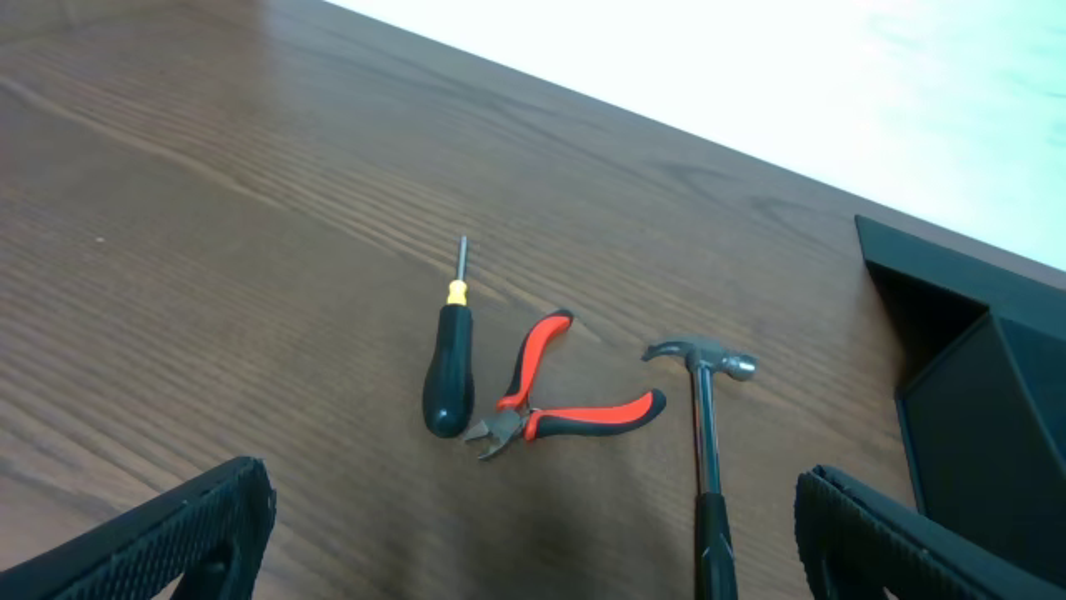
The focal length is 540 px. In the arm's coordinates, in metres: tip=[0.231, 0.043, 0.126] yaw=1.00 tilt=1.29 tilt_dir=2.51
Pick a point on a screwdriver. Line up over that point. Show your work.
Screwdriver: at (450, 380)
Spot straight below the gripper: below the picture
Offset right in the picture: about -0.016 m
Offset up in the picture: about 0.117 m
Picture right, in the arm's axes = (cos(yaw), sin(yaw)) = (cos(1.00), sin(1.00)) = (0.540, 0.841)
Picture up, in the arm's axes = (-sin(yaw), cos(yaw)) = (-0.841, 0.540)
Move = offset right * picture right + offset up * picture up = -0.016 * (0.540, 0.841) + 0.117 * (-0.841, 0.540) = (-0.107, 0.050) m
Target = tip + move = (0.231, 0.043) + (-0.107, 0.050) = (0.124, 0.093) m
Distance to move = sqrt((-0.107)^2 + 0.050^2) = 0.118 m
Lined up to begin with (within 0.02 m)? 0.118 >= 0.02, so no
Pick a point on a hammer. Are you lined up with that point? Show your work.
Hammer: at (708, 359)
Spot straight below the gripper: below the picture
Offset right in the picture: about 0.131 m
Offset up in the picture: about 0.164 m
Picture right, in the arm's axes = (cos(yaw), sin(yaw)) = (cos(1.00), sin(1.00)) = (0.540, 0.841)
Picture up, in the arm's axes = (-sin(yaw), cos(yaw)) = (-0.841, 0.540)
Move = offset right * picture right + offset up * picture up = 0.131 * (0.540, 0.841) + 0.164 * (-0.841, 0.540) = (-0.067, 0.199) m
Target = tip + move = (0.231, 0.043) + (-0.067, 0.199) = (0.164, 0.242) m
Distance to move = sqrt((-0.067)^2 + 0.199^2) = 0.210 m
Lined up (within 0.02 m)? 0.210 >= 0.02, so no
